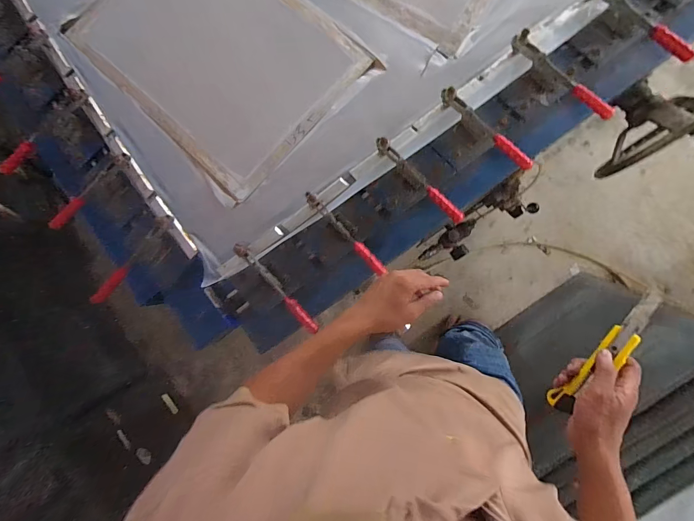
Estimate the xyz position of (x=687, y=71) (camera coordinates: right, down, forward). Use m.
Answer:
(1.337, -0.745, 1.352)

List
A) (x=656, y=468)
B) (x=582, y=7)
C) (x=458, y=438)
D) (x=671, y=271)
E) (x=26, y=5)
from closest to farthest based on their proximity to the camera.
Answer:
1. (x=458, y=438)
2. (x=582, y=7)
3. (x=26, y=5)
4. (x=656, y=468)
5. (x=671, y=271)

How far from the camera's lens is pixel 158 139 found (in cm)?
73.0

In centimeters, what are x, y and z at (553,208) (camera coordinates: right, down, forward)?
(83.9, -21.1, 139.8)

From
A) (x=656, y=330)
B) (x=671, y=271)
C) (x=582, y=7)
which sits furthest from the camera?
(x=671, y=271)

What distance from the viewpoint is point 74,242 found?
0.687m

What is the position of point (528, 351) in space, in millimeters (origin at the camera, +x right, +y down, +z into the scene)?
(623, 313, 1195)

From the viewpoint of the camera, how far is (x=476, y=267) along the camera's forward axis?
138.7 cm

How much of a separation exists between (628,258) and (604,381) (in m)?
1.211

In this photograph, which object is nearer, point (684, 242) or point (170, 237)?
point (170, 237)

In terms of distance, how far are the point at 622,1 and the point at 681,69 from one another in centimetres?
114.2

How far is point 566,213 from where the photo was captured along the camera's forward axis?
4.572 feet

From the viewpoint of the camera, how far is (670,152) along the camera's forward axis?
1.277 m

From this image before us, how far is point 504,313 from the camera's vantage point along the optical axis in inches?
53.99

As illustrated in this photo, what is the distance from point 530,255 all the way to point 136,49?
1436mm

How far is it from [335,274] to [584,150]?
1.225 meters

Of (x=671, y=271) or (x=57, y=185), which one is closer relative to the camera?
(x=57, y=185)

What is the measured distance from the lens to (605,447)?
41.6 cm

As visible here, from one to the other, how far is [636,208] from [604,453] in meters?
1.315

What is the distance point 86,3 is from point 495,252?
145.7 cm

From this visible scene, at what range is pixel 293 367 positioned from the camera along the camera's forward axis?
0.456 m

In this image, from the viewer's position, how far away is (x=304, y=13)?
2.405 feet

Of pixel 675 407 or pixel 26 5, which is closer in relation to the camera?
pixel 26 5
